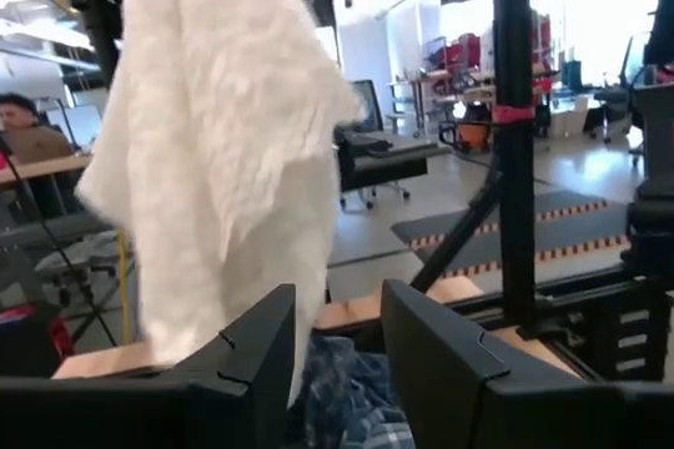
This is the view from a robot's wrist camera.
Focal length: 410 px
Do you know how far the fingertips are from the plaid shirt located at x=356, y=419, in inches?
roughly 11 in

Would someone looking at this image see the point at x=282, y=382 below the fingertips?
yes

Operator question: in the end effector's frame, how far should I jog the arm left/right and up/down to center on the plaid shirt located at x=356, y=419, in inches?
right 1 in / down 8 in

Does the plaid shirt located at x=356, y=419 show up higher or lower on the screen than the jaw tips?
lower

